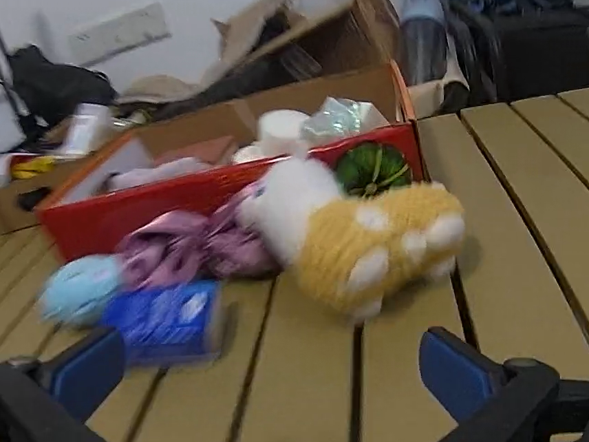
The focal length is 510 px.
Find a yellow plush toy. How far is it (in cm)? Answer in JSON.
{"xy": [348, 250], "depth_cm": 25.6}
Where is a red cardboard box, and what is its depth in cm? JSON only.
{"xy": [88, 223], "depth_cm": 41.1}
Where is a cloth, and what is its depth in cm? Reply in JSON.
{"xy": [179, 248], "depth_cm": 34.6}
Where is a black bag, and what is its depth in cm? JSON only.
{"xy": [50, 89], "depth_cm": 95.0}
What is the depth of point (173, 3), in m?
1.07
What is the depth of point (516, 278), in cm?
26.3
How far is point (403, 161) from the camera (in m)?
0.34
